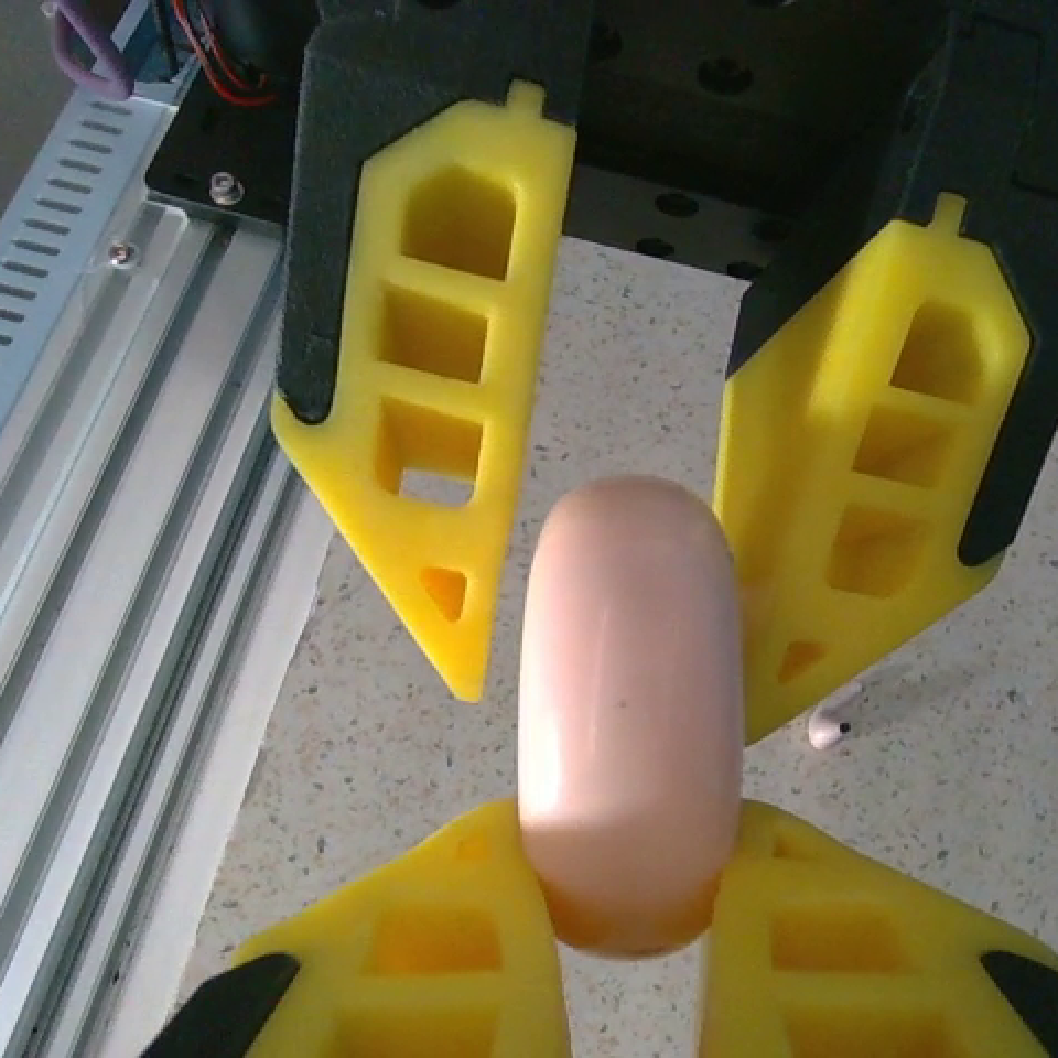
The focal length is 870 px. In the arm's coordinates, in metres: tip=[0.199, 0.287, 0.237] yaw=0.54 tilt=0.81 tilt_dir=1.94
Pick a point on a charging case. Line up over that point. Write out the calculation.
Charging case: pixel (631, 660)
Spot straight below the gripper: (635, 858)
Offset right in the image ≈ -0.005 m
Offset up in the image ≈ 0.016 m
Image right, in the arm's axes = (cos(yaw), sin(yaw)) = (cos(0.54), sin(0.54)) = (0.858, 0.514)
Image up, in the arm's axes = (-sin(yaw), cos(yaw)) = (-0.514, 0.858)
Move = offset right × image right + offset up × image up = -0.005 × (0.858, 0.514) + 0.016 × (-0.514, 0.858) = (-0.013, 0.011) m
Target = tip + move = (0.199, 0.287) + (-0.013, 0.011) = (0.186, 0.298) m
Distance to move = √((-0.013)² + 0.011²) = 0.017 m
Already lined up (within 0.02 m)? 0.017 < 0.02, so yes
